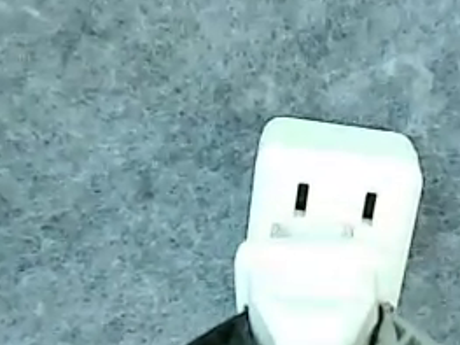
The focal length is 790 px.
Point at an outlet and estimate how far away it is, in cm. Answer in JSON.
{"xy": [329, 181], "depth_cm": 13.9}
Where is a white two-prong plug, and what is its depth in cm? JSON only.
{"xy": [320, 260], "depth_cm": 13.2}
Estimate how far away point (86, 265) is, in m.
0.167
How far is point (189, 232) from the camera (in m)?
0.163
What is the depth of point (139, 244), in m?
0.164
